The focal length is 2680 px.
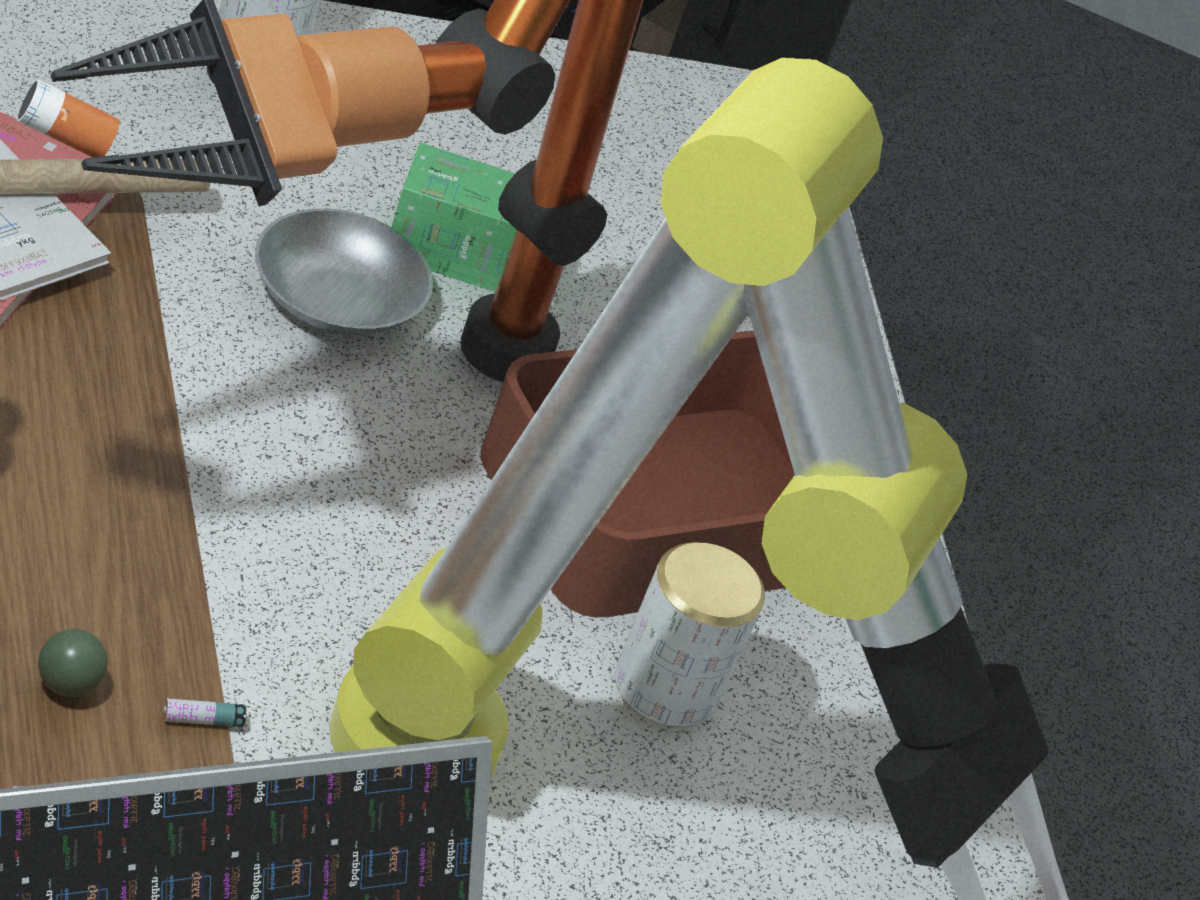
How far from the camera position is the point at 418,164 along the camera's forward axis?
2054mm

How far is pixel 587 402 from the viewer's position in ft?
4.82

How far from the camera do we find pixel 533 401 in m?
1.94

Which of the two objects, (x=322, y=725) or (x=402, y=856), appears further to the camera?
(x=322, y=725)

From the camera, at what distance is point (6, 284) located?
6.197 ft

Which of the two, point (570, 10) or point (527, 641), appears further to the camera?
point (570, 10)

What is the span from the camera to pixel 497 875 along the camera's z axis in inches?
65.69

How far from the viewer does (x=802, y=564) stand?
1.45 meters

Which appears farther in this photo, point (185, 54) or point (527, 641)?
point (527, 641)

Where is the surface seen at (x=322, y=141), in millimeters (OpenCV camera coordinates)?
(-161, -179, 1556)

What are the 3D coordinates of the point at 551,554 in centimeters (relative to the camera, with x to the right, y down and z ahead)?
(-2.8, 6.0, 155.1)

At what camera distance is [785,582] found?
4.793 ft

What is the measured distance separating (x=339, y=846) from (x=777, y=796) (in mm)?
405

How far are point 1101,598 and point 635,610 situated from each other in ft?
5.30

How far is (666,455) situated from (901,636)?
1.802ft

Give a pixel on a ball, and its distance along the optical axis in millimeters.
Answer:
(73, 662), 1646 millimeters

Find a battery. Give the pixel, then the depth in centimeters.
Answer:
[68, 119], 147.3 centimeters

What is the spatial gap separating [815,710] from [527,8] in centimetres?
53.1

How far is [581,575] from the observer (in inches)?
72.10
